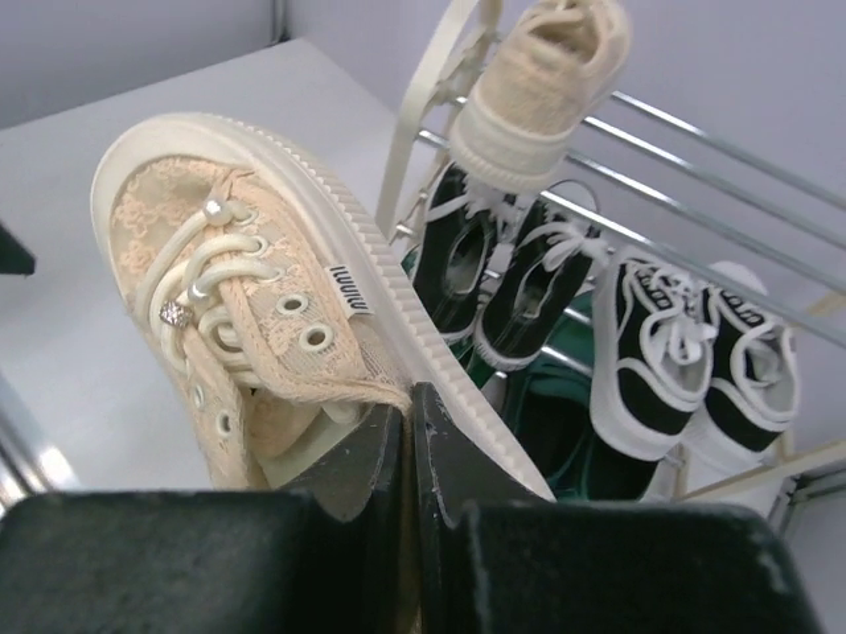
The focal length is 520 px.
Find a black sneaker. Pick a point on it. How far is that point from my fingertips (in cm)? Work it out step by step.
Where the fingertips would meet: pixel (409, 391), depth ≈ 14.9 cm
Black sneaker: pixel (557, 247), depth ≈ 45.0 cm
Ahead = object depth - fingertip depth = 45.0 - 14.9 = 30.1 cm
Right of the fingertips ≈ 12.0 cm
Down from the fingertips ≈ -8.4 cm
Total distance = √(ahead² + right² + down²) = √(30.1² + 12.0² + (-8.4)²) = 33.5 cm
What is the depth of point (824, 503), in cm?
68.4
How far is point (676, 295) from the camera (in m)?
0.476
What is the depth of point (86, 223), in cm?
66.7
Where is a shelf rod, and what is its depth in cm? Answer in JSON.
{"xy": [718, 144], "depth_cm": 45.8}
